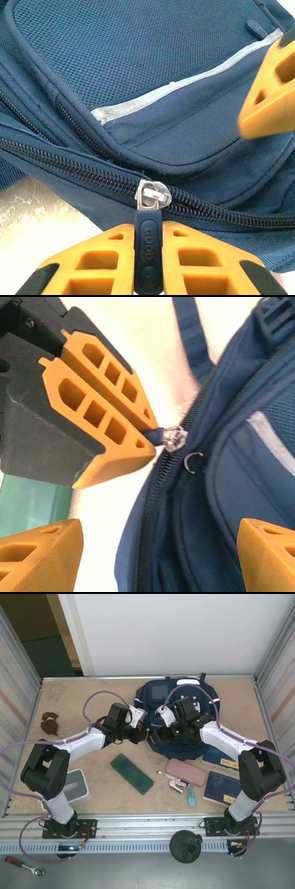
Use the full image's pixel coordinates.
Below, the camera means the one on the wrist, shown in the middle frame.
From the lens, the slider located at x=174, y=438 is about 11.5cm away.
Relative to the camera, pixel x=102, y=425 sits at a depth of 9.6cm.
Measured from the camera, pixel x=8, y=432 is 8.5cm away.
